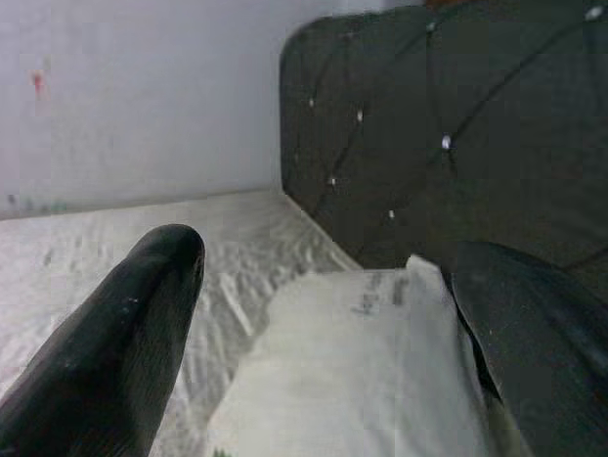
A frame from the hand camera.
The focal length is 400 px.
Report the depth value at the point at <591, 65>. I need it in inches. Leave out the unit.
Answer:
16.6
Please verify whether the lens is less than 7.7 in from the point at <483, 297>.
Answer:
yes
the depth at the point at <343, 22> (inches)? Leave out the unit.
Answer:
37.5
